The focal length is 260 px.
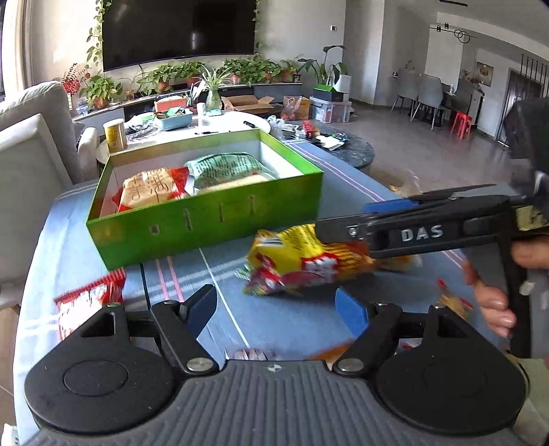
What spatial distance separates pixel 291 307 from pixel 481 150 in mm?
4678

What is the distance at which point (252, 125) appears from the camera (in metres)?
1.00

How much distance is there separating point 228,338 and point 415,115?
190.07 inches

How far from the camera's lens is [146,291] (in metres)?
0.23

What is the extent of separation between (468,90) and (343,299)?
611.1 centimetres

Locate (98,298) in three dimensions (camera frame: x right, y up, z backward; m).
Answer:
(-0.155, -0.059, -0.183)

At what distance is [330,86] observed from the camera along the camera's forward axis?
2487 mm

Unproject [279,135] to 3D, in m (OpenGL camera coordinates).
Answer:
(0.021, 0.397, -1.018)

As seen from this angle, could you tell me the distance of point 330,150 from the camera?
1057 mm

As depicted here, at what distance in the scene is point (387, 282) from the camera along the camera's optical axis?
250mm

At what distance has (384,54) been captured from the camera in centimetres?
323.4

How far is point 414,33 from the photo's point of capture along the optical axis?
3237 mm

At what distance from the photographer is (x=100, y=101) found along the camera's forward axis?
5.384ft

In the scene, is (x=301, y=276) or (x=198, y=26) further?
(x=198, y=26)

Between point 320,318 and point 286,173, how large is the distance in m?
0.24

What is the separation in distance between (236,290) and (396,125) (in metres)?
3.84

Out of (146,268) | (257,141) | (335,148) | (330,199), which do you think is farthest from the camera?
(335,148)

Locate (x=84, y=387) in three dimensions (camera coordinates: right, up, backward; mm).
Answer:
(-44, -36, -39)

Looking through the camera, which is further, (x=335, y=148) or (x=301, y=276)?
(x=335, y=148)

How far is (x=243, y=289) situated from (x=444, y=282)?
22.9 cm

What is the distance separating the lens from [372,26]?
9.734 feet

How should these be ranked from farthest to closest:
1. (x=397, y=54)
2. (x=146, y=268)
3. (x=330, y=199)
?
(x=397, y=54) > (x=330, y=199) > (x=146, y=268)

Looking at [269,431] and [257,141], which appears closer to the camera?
[269,431]
